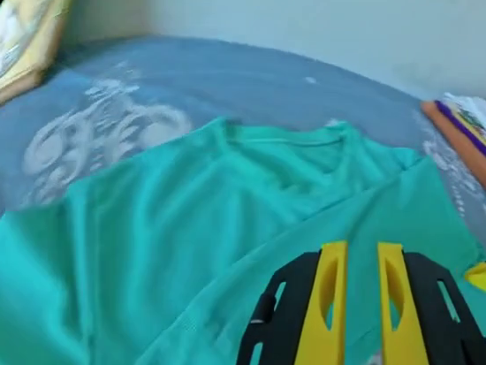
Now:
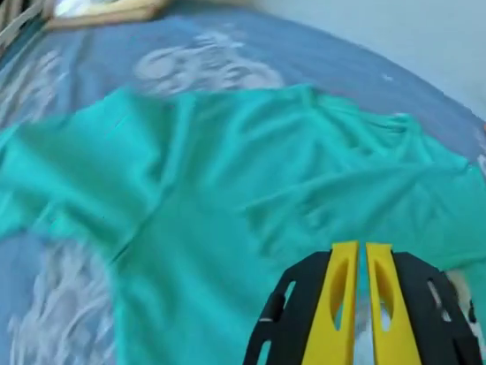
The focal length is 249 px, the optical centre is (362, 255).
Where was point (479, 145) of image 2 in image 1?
[421, 129]
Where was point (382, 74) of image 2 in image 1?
[302, 78]
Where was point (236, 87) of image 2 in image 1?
[136, 149]
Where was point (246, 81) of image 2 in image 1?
[148, 136]
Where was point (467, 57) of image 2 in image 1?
[392, 38]
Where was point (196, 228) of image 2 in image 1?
[145, 361]
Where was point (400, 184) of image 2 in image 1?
[353, 214]
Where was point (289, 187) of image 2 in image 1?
[229, 270]
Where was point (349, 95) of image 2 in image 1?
[270, 117]
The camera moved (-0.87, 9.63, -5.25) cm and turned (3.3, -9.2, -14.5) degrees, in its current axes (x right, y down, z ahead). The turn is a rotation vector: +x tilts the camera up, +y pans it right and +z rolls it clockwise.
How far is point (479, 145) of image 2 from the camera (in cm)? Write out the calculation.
Match in image 1: (421, 129)
Lens distortion: too large to triangulate
Depth ≈ 75.7 cm
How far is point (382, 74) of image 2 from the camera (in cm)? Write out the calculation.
Match in image 1: (302, 78)
Lens distortion: too large to triangulate
Depth ≈ 62.4 cm
